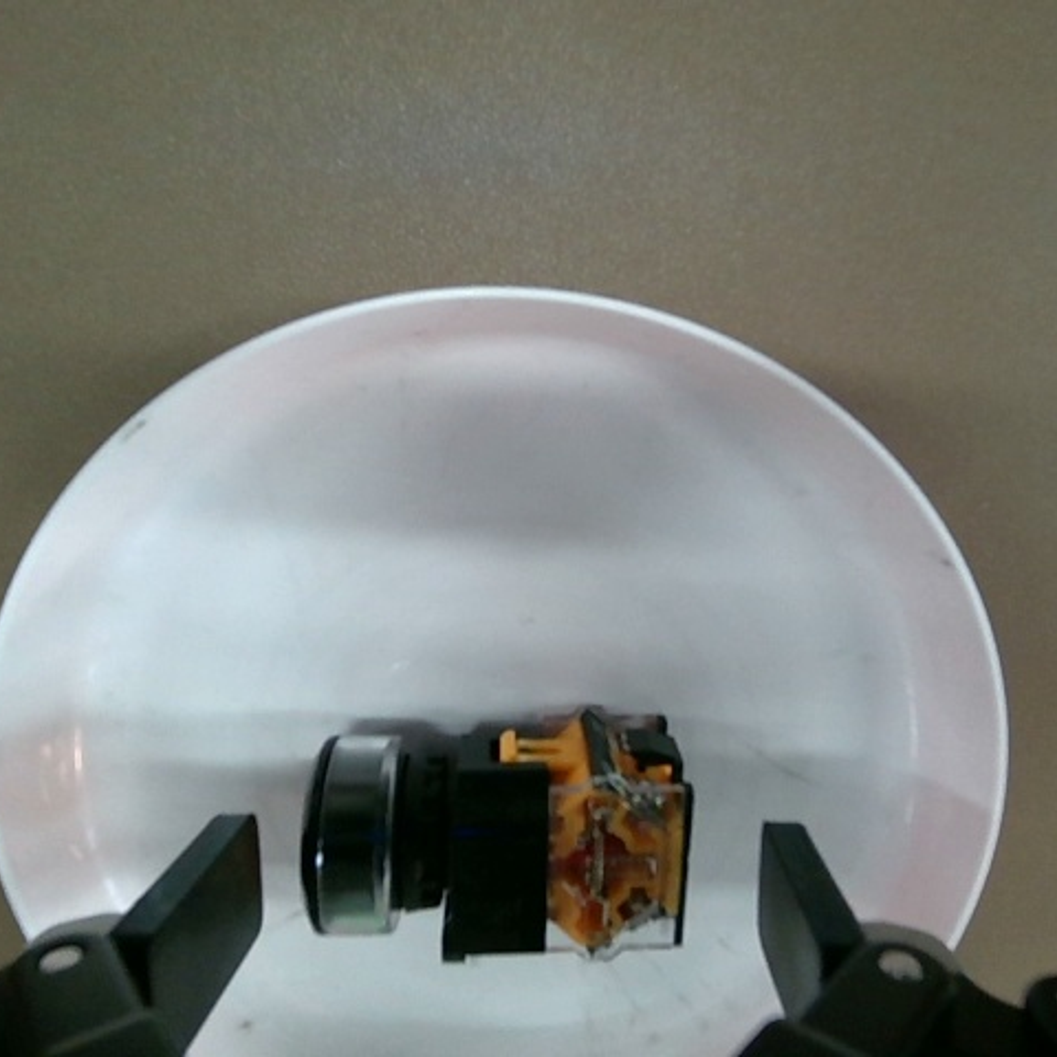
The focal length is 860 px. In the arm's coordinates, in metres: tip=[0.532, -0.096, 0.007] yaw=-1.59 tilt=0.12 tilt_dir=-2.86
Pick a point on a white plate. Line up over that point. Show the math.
White plate: pixel (500, 320)
Going straight down, the gripper lands at: (517, 842)
Error right in the picture ≈ -0.001 m
Error up in the picture ≈ 0.098 m
Picture right, in the arm's axes = (cos(yaw), sin(yaw)) = (cos(-1.59), sin(-1.59)) = (-0.019, -1.000)
Picture up, in the arm's axes = (-sin(yaw), cos(yaw)) = (1.000, -0.019)
Move = error right × picture right + error up × picture up = -0.001 × (-0.019, -1.000) + 0.098 × (1.000, -0.019) = (0.098, -0.001) m
Target = tip + move = (0.532, -0.096) + (0.098, -0.001) = (0.630, -0.097) m
Length of the move = √(0.098² + (-0.001)²) = 0.098 m
Lined up before moving (within 0.02 m)? 0.098 ≥ 0.02, so no
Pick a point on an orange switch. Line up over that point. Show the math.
Orange switch: pixel (500, 857)
Going straight down, the gripper lands at: (517, 842)
Error right in the picture ≈ -0.002 m
Error up in the picture ≈ 0.009 m
Picture right, in the arm's axes = (cos(yaw), sin(yaw)) = (cos(-1.59), sin(-1.59)) = (-0.019, -1.000)
Picture up, in the arm's axes = (-sin(yaw), cos(yaw)) = (1.000, -0.019)
Move = error right × picture right + error up × picture up = -0.002 × (-0.019, -1.000) + 0.009 × (1.000, -0.019) = (0.009, 0.002) m
Target = tip + move = (0.532, -0.096) + (0.009, 0.002) = (0.541, -0.094) m
Length of the move = √(0.009² + 0.002²) = 0.009 m
Lined up before moving (within 0.02 m)? 0.009 < 0.02, so yes
